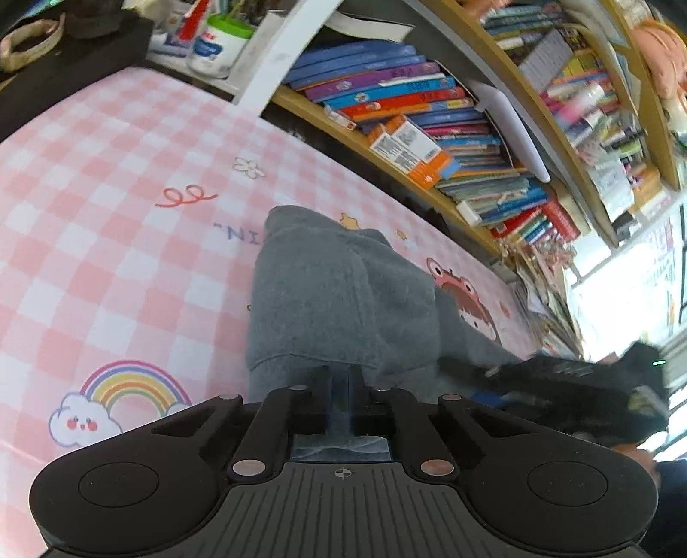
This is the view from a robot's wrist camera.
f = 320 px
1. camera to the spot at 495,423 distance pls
7.8 centimeters.
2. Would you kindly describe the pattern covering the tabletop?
Pink and white checks with cartoon drawings
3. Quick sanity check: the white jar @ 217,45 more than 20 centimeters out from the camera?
Yes.
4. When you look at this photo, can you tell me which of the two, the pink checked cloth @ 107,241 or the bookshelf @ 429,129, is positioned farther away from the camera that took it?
The bookshelf.
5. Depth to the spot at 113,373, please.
13.8 centimeters.
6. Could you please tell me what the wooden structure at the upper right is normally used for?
It is normally used for storing and displaying books and other items.
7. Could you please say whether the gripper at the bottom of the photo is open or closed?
The gripper appears to be closed, or very nearly so, with its two fingers close together.
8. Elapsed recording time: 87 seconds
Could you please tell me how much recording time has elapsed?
The elapsed recording time is 87 seconds.
